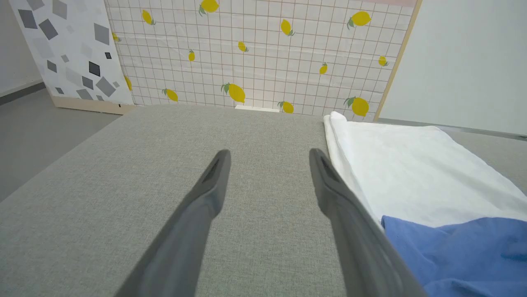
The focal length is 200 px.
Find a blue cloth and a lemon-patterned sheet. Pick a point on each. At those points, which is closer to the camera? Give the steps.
Blue cloth: at (465, 258), depth ≈ 17.6 cm
Lemon-patterned sheet: at (297, 58), depth ≈ 86.4 cm
Depths: 17.6 < 86.4
Answer: blue cloth
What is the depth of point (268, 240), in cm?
21.3
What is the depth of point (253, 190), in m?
0.266
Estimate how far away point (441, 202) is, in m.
0.258
